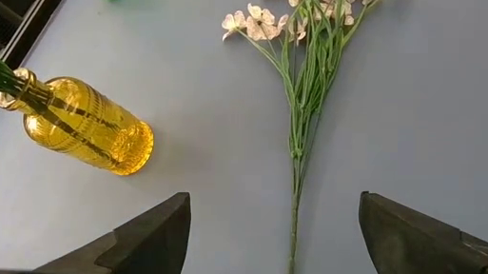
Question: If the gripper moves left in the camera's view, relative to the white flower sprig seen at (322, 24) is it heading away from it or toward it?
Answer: away from it

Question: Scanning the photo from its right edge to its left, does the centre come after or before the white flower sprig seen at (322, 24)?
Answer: after

